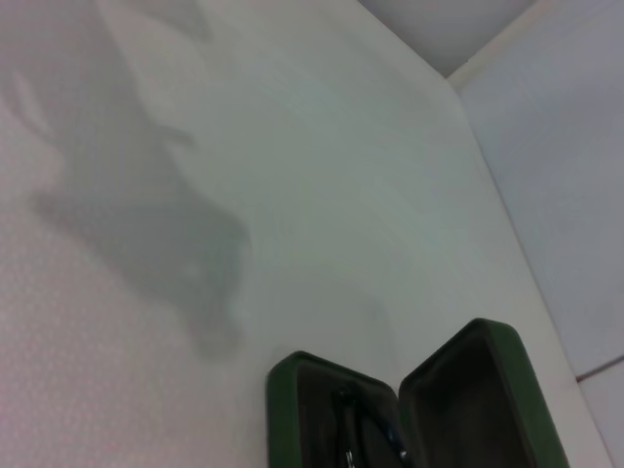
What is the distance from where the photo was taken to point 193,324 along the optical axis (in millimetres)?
213

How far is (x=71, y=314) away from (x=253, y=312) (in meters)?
0.076

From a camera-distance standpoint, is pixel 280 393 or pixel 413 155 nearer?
pixel 280 393

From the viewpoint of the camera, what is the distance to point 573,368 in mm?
442

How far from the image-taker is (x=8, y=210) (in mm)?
184

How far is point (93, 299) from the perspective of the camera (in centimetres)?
18.9

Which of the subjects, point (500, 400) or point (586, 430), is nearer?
point (500, 400)

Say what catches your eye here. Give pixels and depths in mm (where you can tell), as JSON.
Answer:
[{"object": "glasses", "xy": [353, 434]}, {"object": "open case", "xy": [285, 392], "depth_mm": 215}]

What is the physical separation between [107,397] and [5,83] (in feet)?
0.385

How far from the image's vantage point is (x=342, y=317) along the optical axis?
28.2 centimetres

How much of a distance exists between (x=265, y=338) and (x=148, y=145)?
94 mm

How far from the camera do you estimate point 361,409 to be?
0.784 feet

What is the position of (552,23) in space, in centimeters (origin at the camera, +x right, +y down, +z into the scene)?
(22.4, -20.3, 57.3)

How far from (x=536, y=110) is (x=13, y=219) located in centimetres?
48.3

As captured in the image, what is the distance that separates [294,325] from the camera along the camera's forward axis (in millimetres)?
253

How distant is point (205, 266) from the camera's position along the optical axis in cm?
23.3

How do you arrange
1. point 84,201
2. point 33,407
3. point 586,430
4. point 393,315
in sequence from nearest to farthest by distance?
point 33,407, point 84,201, point 393,315, point 586,430

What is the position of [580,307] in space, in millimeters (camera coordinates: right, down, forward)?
(199, 55, 452)
